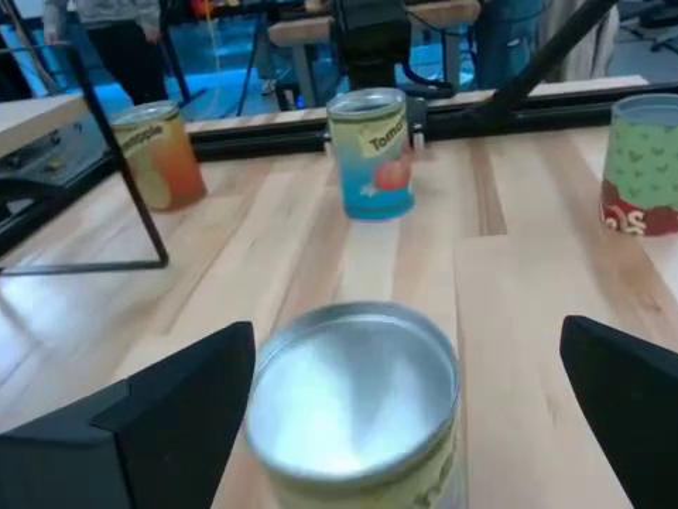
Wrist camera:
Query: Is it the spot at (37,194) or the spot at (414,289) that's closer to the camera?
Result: spot at (414,289)
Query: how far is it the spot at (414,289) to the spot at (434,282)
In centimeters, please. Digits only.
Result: 1.6
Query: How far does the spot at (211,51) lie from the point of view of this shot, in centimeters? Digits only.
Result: 404.7
